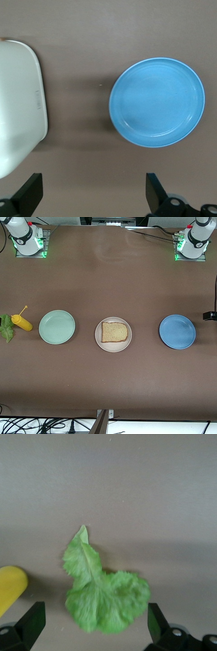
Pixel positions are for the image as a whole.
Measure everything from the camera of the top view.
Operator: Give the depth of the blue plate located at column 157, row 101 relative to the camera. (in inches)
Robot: 15.3 inches
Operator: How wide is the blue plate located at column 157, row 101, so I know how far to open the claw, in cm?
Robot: 19.8 centimeters
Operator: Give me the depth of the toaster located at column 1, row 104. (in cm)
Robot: 25.2 centimeters
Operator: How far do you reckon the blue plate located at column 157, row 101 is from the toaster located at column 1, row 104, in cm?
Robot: 29.9 centimeters
